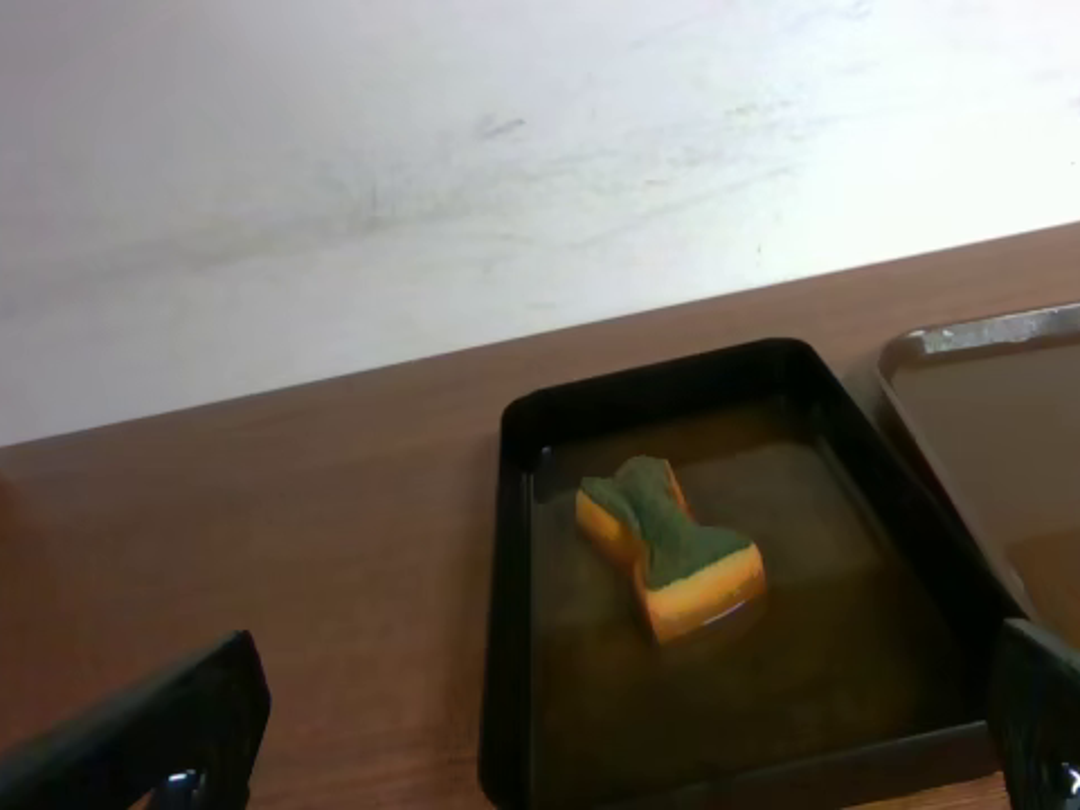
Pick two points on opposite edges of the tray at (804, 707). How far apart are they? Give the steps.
True size ≈ 20.5 cm
Edge pixels: (493, 573), (984, 573)
Size in pixels = 984 - 493 = 491 px
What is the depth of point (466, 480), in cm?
45.1
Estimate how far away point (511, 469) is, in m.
0.41
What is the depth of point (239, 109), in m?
0.52
